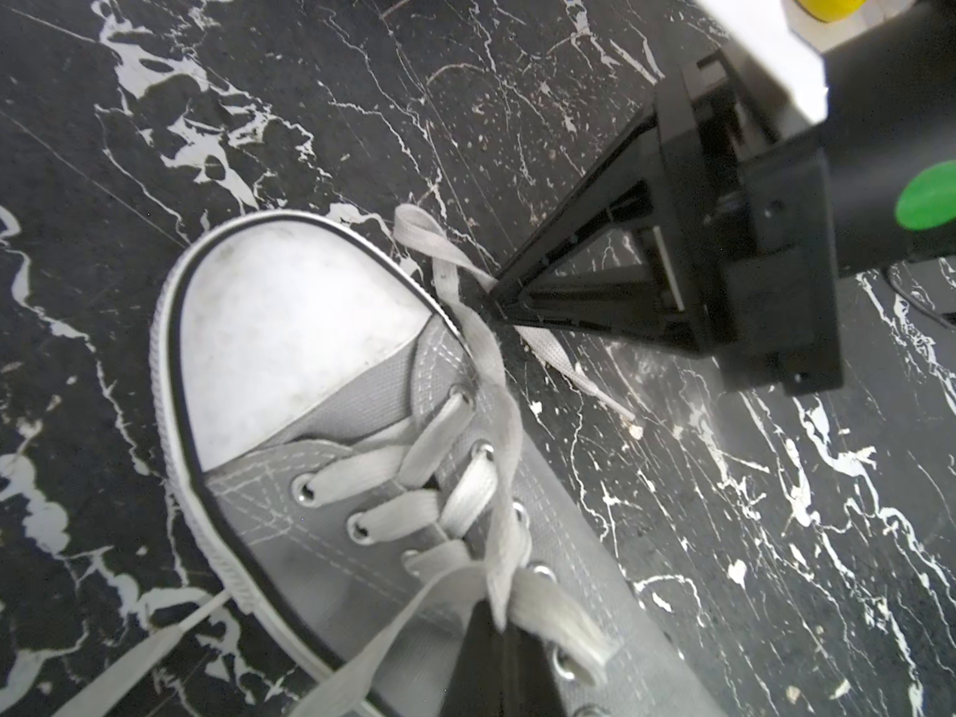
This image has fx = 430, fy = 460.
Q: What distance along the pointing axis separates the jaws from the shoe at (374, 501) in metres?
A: About 0.021 meters.
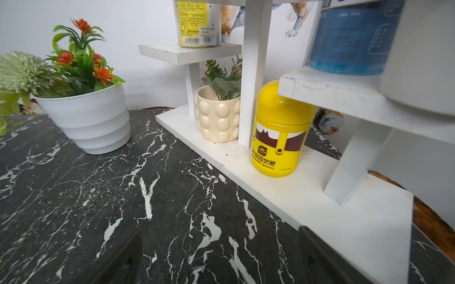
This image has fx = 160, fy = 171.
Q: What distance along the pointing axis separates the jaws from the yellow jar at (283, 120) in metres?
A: About 0.122 meters.
